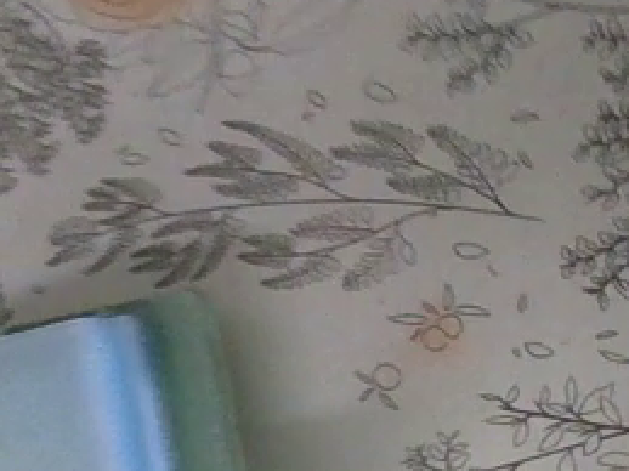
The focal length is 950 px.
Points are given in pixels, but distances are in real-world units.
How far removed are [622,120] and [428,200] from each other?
3.9 centimetres

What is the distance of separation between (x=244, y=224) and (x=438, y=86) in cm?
4.9

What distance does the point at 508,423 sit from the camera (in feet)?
0.616

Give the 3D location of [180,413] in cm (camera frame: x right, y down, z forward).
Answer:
(-2.7, 3.6, 18.8)

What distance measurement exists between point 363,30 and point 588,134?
0.050m

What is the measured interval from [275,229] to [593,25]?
0.073 m

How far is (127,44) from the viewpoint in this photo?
0.712 ft

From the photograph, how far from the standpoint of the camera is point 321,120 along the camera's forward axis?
202mm

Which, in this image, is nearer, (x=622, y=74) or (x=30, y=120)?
(x=622, y=74)

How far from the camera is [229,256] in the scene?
0.208m

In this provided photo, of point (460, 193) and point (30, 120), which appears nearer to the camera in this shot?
point (460, 193)

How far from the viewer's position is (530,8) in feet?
0.621

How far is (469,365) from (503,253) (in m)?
0.023

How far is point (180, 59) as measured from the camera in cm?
21.3

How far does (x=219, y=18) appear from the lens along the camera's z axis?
210mm

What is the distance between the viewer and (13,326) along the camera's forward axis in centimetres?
22.6

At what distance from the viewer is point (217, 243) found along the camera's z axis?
0.209 metres

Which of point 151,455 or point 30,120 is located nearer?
point 151,455

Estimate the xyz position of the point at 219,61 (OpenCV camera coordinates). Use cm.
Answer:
(-2.1, -3.7, 21.0)

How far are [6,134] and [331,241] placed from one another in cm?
8.5

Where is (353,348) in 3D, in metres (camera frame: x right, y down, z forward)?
(0.008, 0.024, 0.198)
